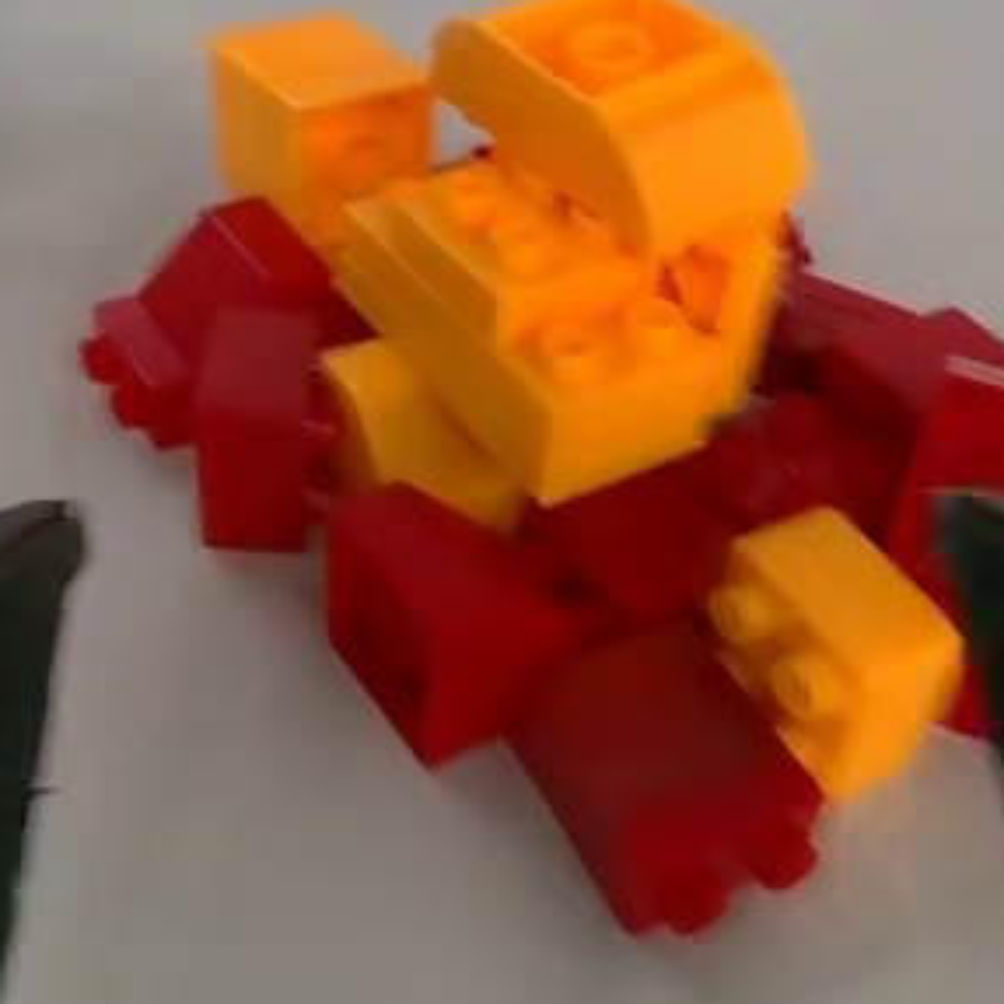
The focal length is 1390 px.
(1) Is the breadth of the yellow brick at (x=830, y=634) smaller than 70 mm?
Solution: yes
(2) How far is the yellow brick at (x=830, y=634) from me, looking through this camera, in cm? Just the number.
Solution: 19.2
